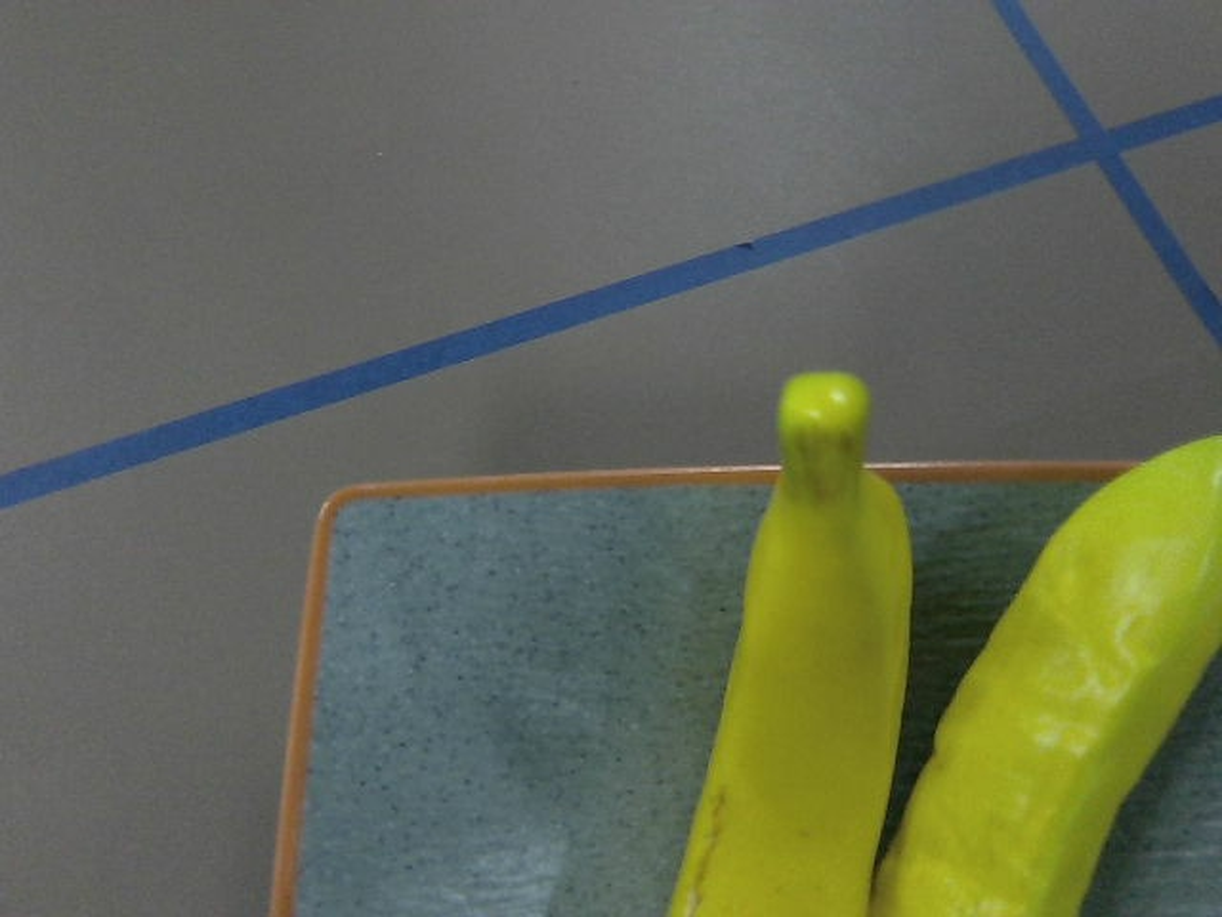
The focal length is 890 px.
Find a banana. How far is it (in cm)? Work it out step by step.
Pixel: (787, 826)
Opposite edges: (738, 640), (906, 677)
Apparent span = √((906 − 738)² + (677 − 640)²) = 172 px
Actual span ≈ 3.2 cm
Distance from the camera = focal length × actual span ÷ apparent span = 890 × 3.2 ÷ 172 = 16.6 cm
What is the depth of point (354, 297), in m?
0.275
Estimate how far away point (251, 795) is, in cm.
22.8
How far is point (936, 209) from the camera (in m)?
0.298
